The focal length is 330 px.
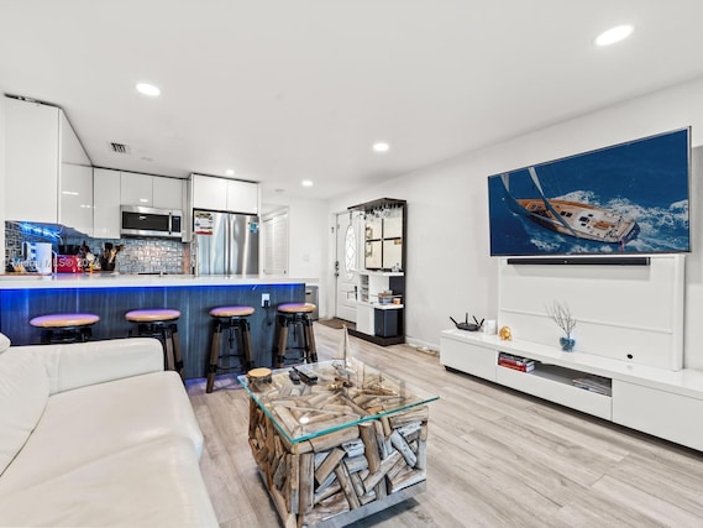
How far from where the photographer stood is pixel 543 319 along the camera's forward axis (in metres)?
3.16

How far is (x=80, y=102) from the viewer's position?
8.69 feet

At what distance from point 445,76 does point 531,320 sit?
2.30 metres

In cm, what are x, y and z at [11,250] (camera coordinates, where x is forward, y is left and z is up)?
(280, 299, 12)

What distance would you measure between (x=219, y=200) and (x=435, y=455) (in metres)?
4.36

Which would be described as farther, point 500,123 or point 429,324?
point 429,324

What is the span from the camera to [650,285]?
2.55 metres

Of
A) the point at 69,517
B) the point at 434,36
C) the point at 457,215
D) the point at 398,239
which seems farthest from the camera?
the point at 398,239

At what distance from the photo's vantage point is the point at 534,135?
3.35 metres

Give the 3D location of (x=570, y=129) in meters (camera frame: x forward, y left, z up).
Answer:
(3.10, -1.97, 1.22)

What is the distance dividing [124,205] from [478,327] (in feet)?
16.1

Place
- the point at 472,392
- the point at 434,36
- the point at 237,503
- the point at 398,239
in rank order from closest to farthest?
1. the point at 237,503
2. the point at 434,36
3. the point at 472,392
4. the point at 398,239

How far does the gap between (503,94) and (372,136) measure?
1256 mm

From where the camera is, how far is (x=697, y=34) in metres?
1.97

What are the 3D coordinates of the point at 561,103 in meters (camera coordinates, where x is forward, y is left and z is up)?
(2.76, -1.69, 1.30)

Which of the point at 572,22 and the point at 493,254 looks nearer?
the point at 572,22

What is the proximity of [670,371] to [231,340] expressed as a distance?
3.42m

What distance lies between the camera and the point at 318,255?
6.74m

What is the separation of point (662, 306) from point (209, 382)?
11.7 feet

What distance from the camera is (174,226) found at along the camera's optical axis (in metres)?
4.86

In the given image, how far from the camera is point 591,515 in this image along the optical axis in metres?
1.62

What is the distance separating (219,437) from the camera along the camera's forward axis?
217cm

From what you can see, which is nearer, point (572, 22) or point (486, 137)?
point (572, 22)
